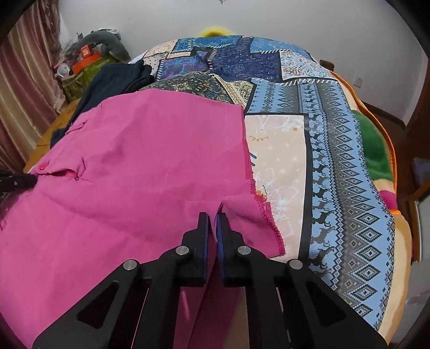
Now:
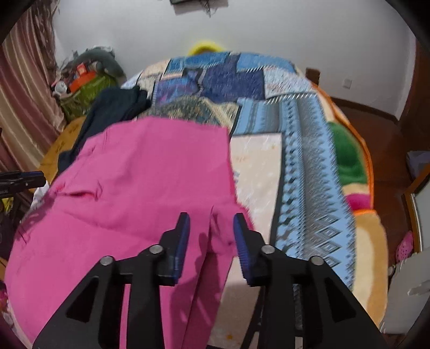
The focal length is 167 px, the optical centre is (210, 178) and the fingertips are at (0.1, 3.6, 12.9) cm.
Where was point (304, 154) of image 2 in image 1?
[330, 140]
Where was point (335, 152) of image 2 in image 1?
[362, 142]
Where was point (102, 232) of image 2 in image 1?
[80, 221]
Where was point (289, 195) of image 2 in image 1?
[319, 185]
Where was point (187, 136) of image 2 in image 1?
[195, 110]
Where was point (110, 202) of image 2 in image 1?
[93, 182]
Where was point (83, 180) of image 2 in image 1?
[68, 157]
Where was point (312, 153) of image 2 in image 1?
[339, 140]
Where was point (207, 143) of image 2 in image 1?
[218, 120]
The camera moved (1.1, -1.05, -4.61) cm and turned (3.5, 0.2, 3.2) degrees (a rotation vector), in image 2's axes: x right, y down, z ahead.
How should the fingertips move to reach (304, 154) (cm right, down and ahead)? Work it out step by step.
Match in image 1: (330, 140)
Lens distortion: too large to triangulate
Depth ≈ 21.4 cm
Right of the camera ≈ 13.8 cm
Down from the camera ≈ -3.4 cm
From the fingertips = (right, down, depth) - fingertips = (13.8, -3.4, 21.4) - (0.1, 3.6, 12.9) = (13.7, -7.0, 8.5) cm
Between the fingers? no
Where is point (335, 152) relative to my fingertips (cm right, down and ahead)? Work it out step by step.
Match in image 1: (362, 142)
Lens distortion: too large to triangulate
Depth ≈ 19.6 cm
Right of the camera ≈ 18.9 cm
Down from the camera ≈ -3.9 cm
From the fingertips = (right, down, depth) - fingertips = (18.9, -3.9, 19.6) - (0.1, 3.6, 12.9) = (18.8, -7.5, 6.7) cm
Between the fingers? no
